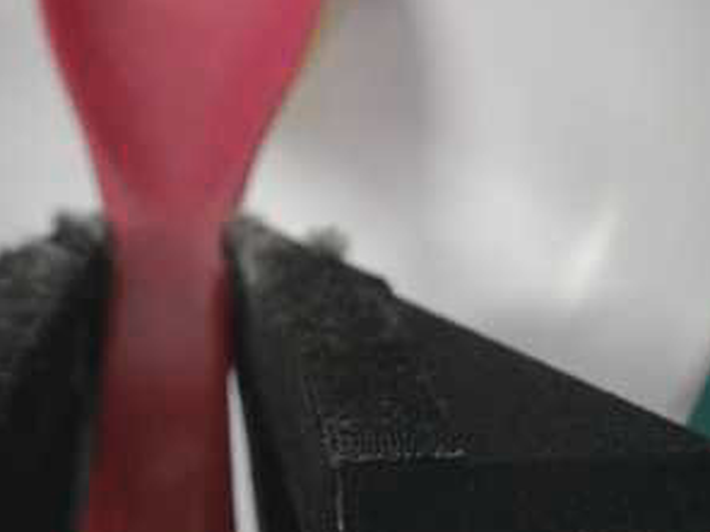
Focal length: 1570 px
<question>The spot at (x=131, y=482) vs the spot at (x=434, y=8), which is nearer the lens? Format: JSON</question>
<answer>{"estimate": "spot at (x=131, y=482)"}</answer>
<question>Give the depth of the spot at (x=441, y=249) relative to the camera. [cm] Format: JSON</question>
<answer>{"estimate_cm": 23.0}</answer>
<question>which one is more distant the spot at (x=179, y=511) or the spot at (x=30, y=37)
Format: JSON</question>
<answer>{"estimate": "spot at (x=30, y=37)"}</answer>
